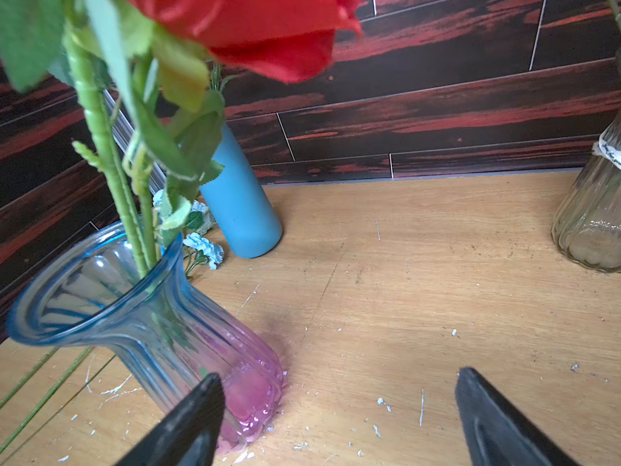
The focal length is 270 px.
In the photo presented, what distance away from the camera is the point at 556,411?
0.734 feet

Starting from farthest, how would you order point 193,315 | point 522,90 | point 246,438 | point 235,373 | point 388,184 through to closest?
point 388,184 → point 522,90 → point 246,438 → point 235,373 → point 193,315

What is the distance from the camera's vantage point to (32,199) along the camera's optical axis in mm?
626

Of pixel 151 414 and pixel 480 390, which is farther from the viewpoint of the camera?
pixel 151 414

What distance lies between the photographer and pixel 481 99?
423mm

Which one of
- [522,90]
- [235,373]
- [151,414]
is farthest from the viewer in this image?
[522,90]

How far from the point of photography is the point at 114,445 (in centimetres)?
33.4

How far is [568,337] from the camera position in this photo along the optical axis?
0.26m

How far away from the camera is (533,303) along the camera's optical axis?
0.963 feet

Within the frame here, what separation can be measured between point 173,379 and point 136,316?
62mm

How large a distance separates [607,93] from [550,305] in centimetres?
32.8

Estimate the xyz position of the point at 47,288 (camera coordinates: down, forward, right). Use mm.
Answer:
(33, 189, -166)

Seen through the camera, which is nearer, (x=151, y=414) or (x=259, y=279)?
(x=151, y=414)

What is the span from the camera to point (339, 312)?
0.36 meters

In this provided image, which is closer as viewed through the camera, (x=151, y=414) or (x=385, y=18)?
(x=151, y=414)

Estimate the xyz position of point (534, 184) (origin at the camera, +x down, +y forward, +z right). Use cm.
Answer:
(-7.8, 42.3, 38.3)

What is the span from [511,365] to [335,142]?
1.520ft

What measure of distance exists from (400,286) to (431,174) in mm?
280

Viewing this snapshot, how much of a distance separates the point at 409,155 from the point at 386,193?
87mm

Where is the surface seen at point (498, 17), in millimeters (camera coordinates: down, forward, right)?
(-285, 356, 267)

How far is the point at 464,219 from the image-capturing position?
1.365ft

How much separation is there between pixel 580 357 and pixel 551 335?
0.03 m

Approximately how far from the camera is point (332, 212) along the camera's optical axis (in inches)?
20.87
